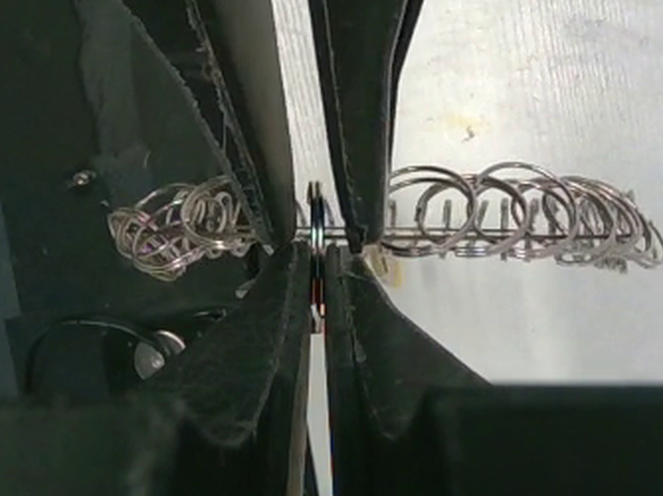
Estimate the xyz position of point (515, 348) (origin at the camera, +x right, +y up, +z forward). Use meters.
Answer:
(0.092, -0.050, 0.397)

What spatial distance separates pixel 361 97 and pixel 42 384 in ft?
1.263

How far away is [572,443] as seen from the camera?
0.033 metres

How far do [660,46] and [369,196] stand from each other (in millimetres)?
298

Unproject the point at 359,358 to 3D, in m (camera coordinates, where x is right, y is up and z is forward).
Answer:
(0.003, -0.012, 0.091)

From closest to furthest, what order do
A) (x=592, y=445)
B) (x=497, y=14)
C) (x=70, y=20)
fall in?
1. (x=592, y=445)
2. (x=497, y=14)
3. (x=70, y=20)

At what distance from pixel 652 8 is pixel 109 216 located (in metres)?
0.299

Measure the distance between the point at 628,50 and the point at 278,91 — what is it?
28.8cm

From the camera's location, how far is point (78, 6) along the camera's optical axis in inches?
16.35

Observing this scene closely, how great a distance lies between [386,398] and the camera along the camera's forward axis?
0.078 metres

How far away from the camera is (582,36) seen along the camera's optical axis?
372 mm

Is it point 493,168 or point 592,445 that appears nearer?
point 592,445

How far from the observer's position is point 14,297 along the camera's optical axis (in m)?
0.445

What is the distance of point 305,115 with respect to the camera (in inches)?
15.86

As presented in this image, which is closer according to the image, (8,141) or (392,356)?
(392,356)

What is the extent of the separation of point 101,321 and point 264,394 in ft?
1.202

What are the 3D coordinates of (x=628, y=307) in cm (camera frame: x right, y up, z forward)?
(14.5, -2.8, 38.4)

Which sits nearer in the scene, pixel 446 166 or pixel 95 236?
pixel 446 166

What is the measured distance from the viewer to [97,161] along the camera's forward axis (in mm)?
424

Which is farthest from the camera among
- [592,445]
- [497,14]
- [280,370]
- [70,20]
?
[70,20]

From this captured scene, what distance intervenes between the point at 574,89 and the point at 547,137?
1.05 inches

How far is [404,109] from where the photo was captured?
1.285 ft

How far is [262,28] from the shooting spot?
4.90 inches
